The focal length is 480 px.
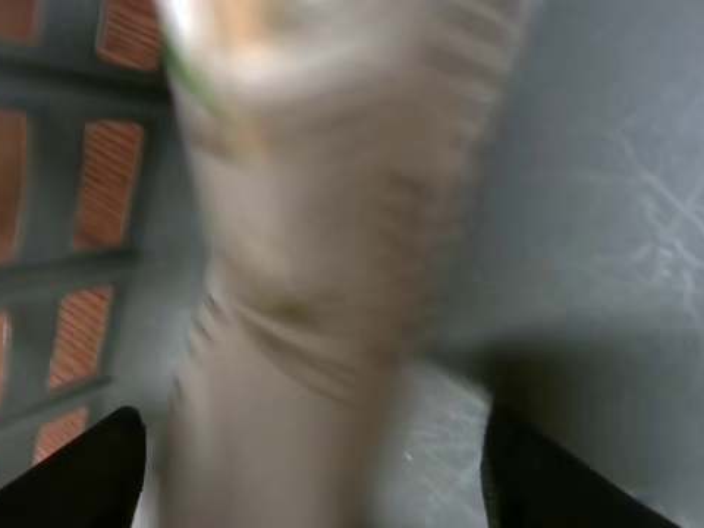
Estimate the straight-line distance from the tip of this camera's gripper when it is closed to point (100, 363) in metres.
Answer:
0.06

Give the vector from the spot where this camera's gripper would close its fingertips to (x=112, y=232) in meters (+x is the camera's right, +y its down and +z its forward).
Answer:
(-0.044, -0.041, 0.008)

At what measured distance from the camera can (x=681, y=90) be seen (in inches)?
3.12

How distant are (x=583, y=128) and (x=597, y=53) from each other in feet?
0.04

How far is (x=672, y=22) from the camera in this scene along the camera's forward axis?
7.7 cm

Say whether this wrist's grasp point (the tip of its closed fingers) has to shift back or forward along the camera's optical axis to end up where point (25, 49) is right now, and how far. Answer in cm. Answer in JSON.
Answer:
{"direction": "back", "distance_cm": 2.4}

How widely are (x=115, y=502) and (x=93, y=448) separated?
0.044ft

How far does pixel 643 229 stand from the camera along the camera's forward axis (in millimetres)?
85

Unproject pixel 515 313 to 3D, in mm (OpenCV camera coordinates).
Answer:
(31, 10, 95)

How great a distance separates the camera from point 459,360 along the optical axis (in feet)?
0.33

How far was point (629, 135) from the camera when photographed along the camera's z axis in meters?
0.08

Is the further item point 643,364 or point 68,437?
point 68,437

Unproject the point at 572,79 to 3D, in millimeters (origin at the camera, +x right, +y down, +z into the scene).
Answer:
(37, -31, 83)

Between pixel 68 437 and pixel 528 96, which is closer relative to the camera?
pixel 528 96

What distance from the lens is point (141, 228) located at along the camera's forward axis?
0.11m

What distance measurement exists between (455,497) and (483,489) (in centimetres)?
2.5

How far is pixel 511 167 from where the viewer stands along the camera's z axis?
9.0cm

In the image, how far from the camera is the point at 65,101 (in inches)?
3.14

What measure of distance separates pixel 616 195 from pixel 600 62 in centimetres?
2.2

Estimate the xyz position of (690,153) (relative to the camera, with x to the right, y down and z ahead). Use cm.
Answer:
(5.4, -1.8, 8.1)

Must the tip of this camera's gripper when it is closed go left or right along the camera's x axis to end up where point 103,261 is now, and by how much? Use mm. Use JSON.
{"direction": "left", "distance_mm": 47}

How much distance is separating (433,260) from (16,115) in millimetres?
78

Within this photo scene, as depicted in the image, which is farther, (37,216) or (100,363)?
(100,363)

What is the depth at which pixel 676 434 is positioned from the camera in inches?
3.54

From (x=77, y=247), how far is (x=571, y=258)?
0.10 meters
